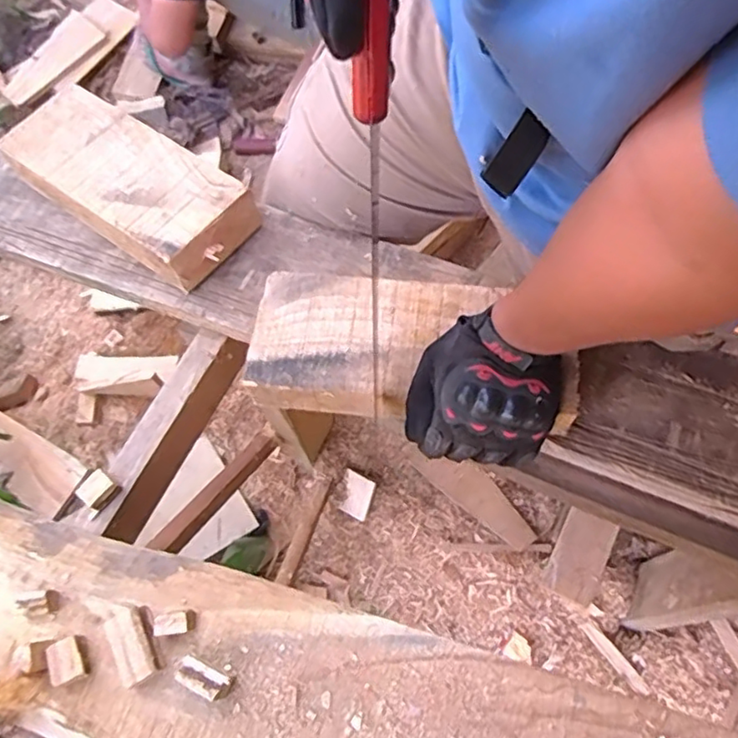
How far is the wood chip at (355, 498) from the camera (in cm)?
125.3
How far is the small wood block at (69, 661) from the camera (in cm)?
50.8
